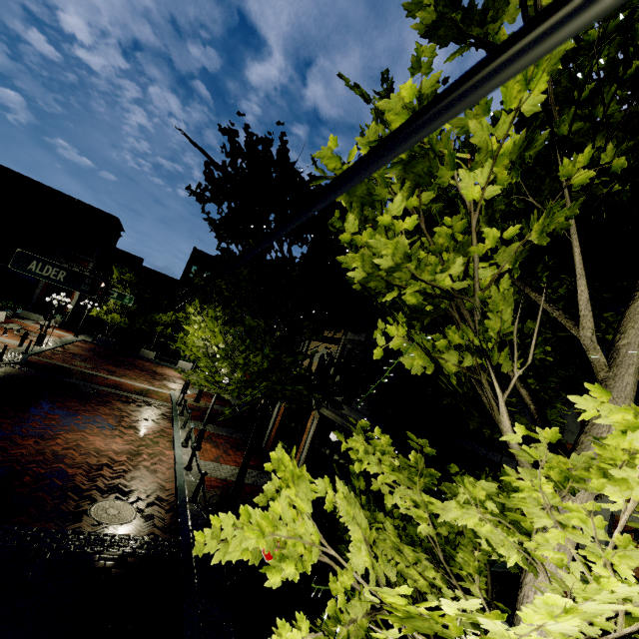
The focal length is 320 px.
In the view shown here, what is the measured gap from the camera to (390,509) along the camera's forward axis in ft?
10.8

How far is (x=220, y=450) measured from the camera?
44.6 ft

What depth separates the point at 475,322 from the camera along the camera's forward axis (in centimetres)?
205

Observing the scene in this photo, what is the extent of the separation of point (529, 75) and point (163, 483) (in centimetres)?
1161

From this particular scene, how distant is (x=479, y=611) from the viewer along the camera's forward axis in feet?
6.93

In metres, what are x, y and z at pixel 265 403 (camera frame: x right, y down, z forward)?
(-1.52, 2.36, 8.95)

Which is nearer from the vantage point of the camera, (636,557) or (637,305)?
(636,557)

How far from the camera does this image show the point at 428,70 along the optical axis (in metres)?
1.64

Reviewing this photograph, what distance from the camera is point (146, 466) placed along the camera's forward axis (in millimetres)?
10250

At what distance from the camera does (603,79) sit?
2.03 metres

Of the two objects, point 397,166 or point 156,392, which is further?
point 156,392

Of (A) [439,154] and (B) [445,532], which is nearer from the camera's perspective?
(A) [439,154]

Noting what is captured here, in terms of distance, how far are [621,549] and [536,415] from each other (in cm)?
138

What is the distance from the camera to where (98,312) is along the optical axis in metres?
29.1

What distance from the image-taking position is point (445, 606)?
1.12 m

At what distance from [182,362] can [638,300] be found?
34.5 m

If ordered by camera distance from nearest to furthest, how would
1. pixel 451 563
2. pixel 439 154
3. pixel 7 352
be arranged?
pixel 439 154, pixel 451 563, pixel 7 352

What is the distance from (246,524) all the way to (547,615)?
52.6 inches

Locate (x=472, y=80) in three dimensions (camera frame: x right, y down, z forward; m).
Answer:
(0.14, -0.22, 0.29)

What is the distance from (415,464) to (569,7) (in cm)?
229

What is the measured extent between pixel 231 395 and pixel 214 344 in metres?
2.26

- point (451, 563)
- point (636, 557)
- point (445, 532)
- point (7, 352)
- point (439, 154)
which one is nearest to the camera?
point (439, 154)

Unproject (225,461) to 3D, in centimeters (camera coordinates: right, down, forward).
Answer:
(-372, 562, 1261)
